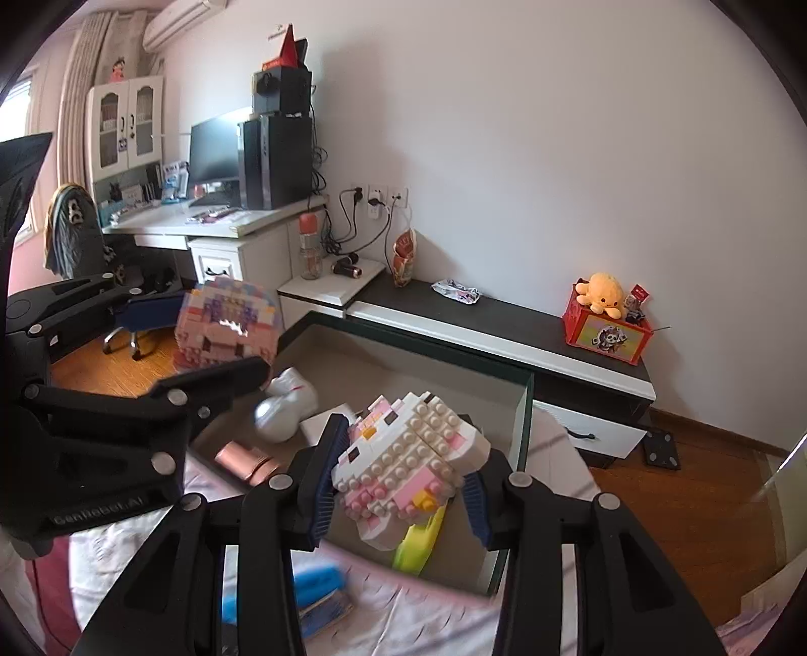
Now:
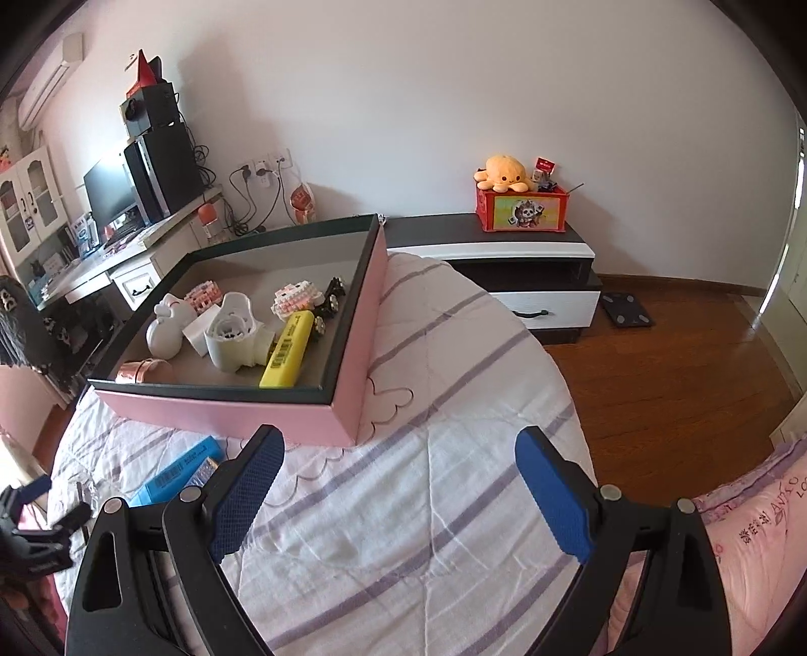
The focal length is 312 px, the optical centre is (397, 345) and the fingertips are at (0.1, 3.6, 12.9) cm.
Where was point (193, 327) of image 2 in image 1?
[314, 424]
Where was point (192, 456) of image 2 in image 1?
[312, 582]
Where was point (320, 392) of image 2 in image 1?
[484, 595]
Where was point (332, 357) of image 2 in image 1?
[499, 561]
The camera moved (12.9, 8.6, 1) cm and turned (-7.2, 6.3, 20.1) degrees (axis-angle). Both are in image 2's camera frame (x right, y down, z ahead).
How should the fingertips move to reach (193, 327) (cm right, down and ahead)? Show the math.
In image 1: (314, 424)
Lens distortion: too large to triangulate
Depth ≈ 27.1 cm
Right of the camera ≈ -21.0 cm
Down from the camera ≈ -1.8 cm
From the fingertips = (right, down, depth) - fingertips = (-21.0, -1.8, 27.1) - (0.1, 3.6, 12.9) = (-21.1, -5.4, 14.2) cm
Between the fingers? no
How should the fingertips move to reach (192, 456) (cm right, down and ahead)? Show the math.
In image 1: (312, 582)
Lens distortion: too large to triangulate
Depth ≈ 18.5 cm
Right of the camera ≈ -15.3 cm
Down from the camera ≈ 8.3 cm
From the fingertips = (right, down, depth) - fingertips = (-15.3, 8.3, 18.5) - (0.1, 3.6, 12.9) = (-15.4, 4.7, 5.6) cm
Between the fingers? no
